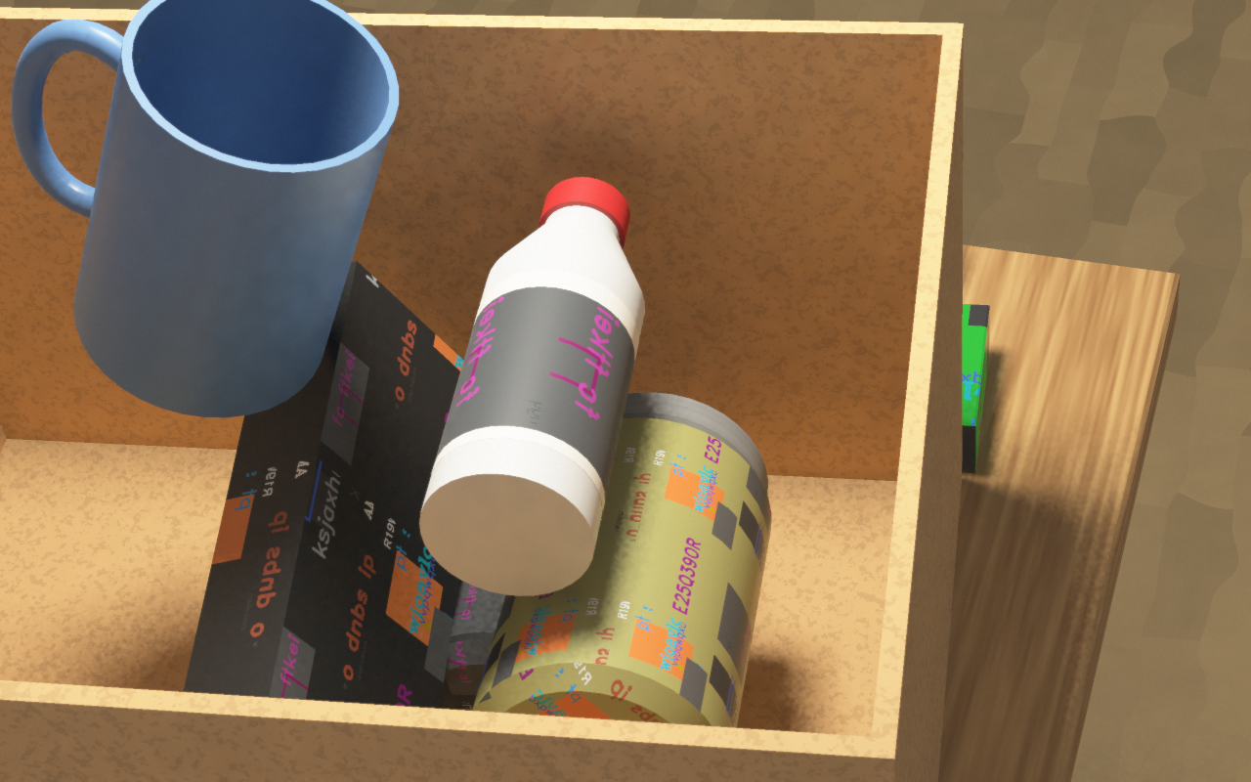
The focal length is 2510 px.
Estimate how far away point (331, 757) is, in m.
0.658
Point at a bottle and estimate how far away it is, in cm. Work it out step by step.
Position in the image: (539, 402)
Endpoints: (463, 367), (625, 403)
Apparent size = √((625 − 463)² + (403 − 367)²) = 166 px
Physical size ≈ 5.2 cm
Depth = focal length × physical size / apparent size = 2510 × 5.2 / 166 = 78.6 cm
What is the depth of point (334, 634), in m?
0.810
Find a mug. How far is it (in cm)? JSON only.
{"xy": [203, 226], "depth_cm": 74.7}
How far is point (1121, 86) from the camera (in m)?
2.259
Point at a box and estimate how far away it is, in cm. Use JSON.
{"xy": [337, 525], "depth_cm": 82.2}
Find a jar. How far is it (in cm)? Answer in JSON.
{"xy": [650, 584], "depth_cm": 78.3}
